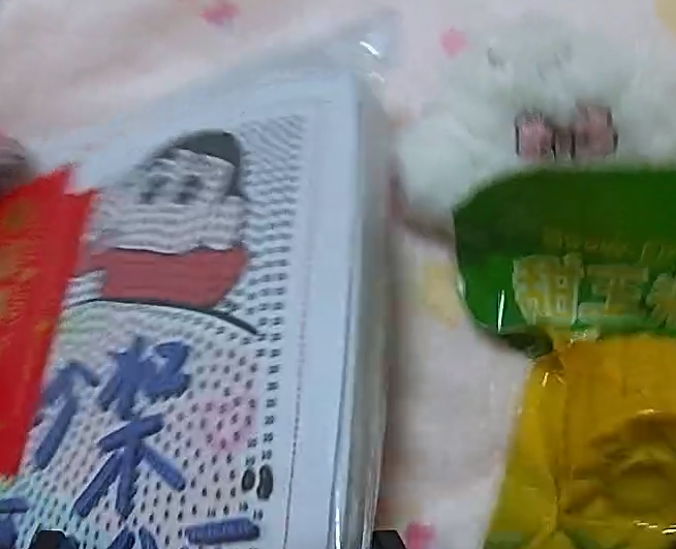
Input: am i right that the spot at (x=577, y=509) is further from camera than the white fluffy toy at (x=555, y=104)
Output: No
